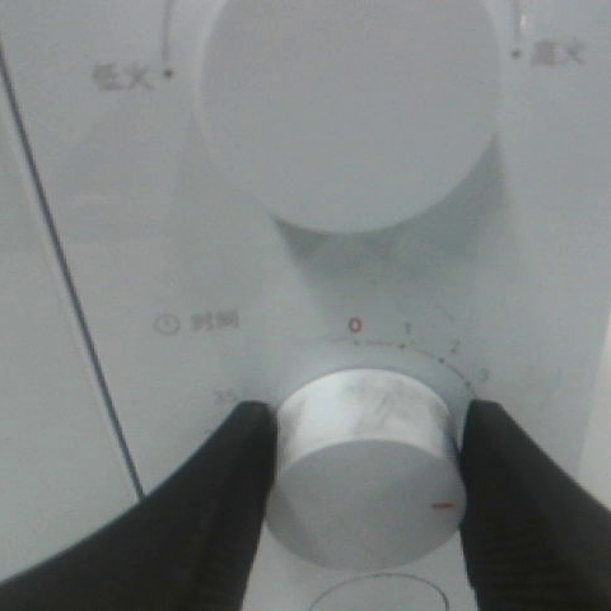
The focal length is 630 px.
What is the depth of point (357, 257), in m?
0.100
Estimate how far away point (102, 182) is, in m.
0.091
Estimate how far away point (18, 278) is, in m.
0.098
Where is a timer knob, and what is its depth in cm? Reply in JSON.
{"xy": [360, 490], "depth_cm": 10.7}
